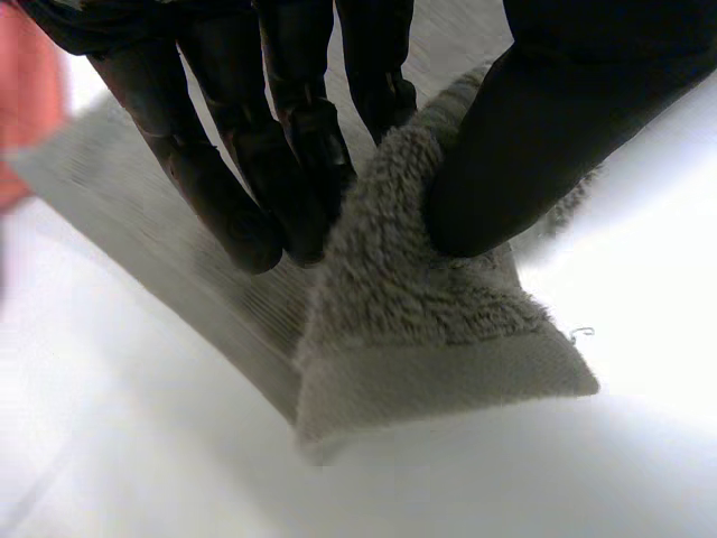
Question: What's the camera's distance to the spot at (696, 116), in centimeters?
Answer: That's 23.6 centimeters.

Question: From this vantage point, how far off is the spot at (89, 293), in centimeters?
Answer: It's 23.2 centimeters away.

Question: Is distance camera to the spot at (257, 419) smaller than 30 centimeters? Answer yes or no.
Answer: Yes

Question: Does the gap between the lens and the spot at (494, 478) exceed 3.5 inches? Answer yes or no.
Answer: Yes

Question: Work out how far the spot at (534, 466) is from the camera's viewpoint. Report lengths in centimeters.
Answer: That's 18.8 centimeters.

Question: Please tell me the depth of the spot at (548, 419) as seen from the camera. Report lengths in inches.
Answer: About 7.6 inches.

